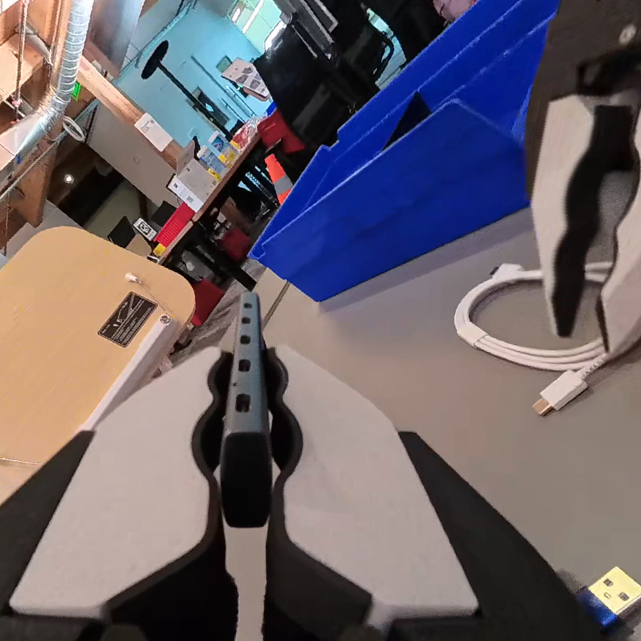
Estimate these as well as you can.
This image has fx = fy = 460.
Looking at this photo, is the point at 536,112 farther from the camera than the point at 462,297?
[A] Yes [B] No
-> [B] No
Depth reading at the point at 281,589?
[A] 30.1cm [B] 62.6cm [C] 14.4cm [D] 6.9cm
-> [D] 6.9cm
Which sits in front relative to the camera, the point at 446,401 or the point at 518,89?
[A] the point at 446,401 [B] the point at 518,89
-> [A] the point at 446,401
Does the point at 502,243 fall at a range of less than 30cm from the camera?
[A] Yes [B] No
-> [B] No
